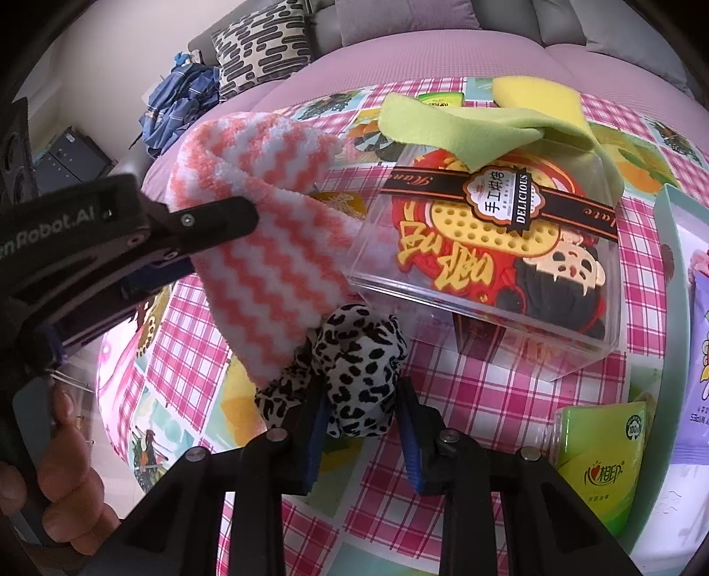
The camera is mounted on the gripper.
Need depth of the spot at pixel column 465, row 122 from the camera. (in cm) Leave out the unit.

6.6

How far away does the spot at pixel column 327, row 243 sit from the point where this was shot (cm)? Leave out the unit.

13.4

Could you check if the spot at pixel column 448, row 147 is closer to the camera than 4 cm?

no

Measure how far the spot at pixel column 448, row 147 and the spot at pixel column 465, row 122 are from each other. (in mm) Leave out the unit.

13

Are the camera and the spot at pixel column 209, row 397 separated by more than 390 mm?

no

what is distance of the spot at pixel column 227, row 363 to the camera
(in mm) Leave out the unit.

180

